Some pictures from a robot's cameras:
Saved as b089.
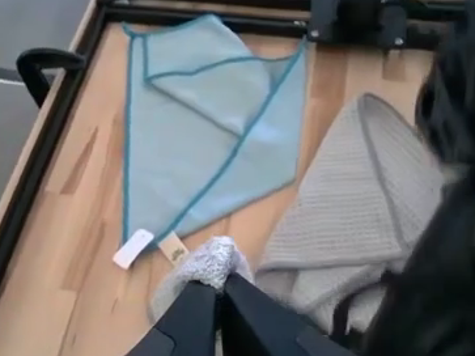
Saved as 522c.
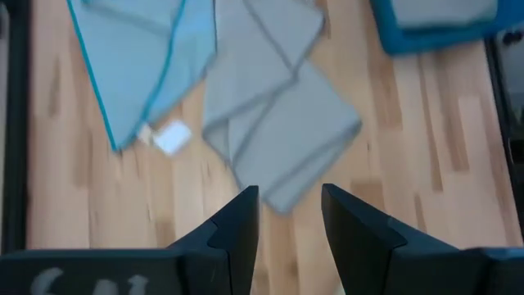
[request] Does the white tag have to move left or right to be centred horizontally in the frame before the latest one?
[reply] right
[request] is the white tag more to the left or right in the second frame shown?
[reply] left
